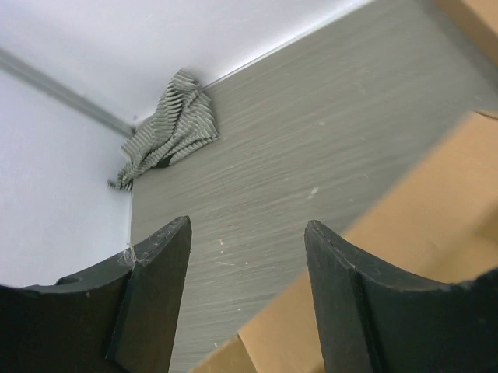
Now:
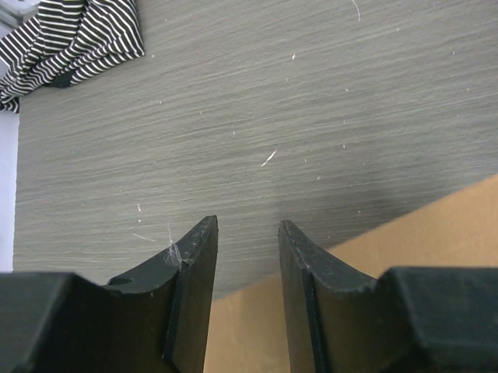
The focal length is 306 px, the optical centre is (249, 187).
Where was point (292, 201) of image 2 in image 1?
[334, 220]
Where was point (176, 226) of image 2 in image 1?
[249, 251]
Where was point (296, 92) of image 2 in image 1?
[327, 146]
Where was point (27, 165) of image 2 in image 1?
[138, 224]
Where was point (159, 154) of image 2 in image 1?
[233, 202]
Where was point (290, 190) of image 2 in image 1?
[331, 212]
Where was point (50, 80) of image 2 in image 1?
[156, 163]
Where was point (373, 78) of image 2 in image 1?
[379, 128]
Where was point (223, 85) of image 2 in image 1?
[276, 149]
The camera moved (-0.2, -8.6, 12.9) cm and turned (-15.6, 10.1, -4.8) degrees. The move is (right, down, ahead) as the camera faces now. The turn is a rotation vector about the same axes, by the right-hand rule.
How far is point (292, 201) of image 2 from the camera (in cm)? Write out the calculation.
In image 1: (334, 220)
Lens distortion: small
Without the rotation = (334, 220) rotated by (15.6, -10.1, 4.8) degrees = (279, 141)
Disparity in y = 141 − 201 = -60 px
Pixels from centre = 141 − 187 = -46 px
Depth = (focal length × move down − pixels from centre × move ahead) ÷ disparity = (306 × (-8.6) − (-46) × 12.9) ÷ (-60) = (-2631.6 − (-593.4)) ÷ (-60) = -2038.2 ÷ (-60) = 34.0 cm
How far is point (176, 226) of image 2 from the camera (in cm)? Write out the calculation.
In image 1: (249, 251)
Lens distortion: small
Without the rotation = (249, 251) rotated by (15.6, -10.1, 4.8) degrees = (193, 164)
Disparity in y = 164 − 226 = -62 px
Pixels from centre = 164 − 187 = -23 px
Depth = (focal length × move down − pixels from centre × move ahead) ÷ disparity = (306 × (-8.6) − (-23) × 12.9) ÷ (-62) = (-2631.6 − (-296.7)) ÷ (-62) = -2334.9 ÷ (-62) = 37.7 cm
